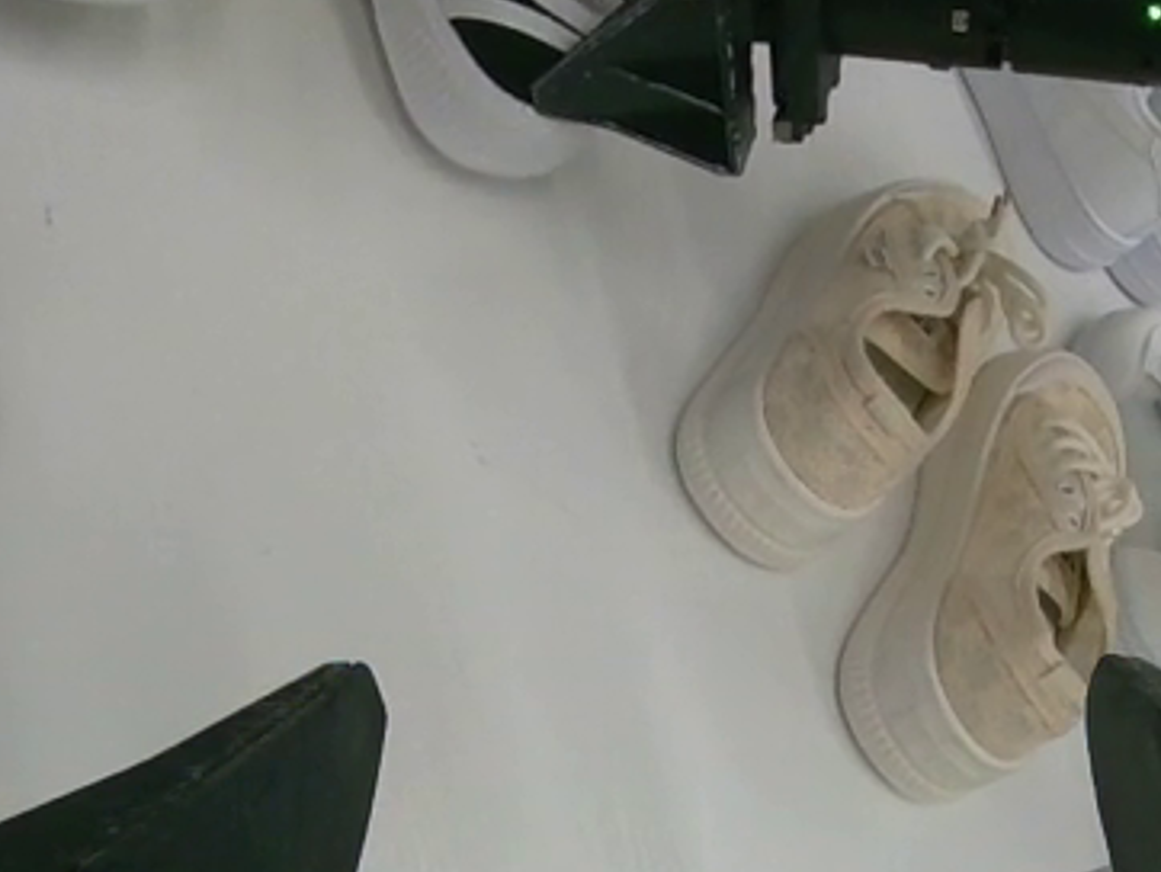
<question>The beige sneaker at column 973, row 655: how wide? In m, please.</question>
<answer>I'd say 0.090 m.</answer>
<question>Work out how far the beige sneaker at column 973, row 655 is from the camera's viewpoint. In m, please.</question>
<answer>Maybe 0.465 m.</answer>
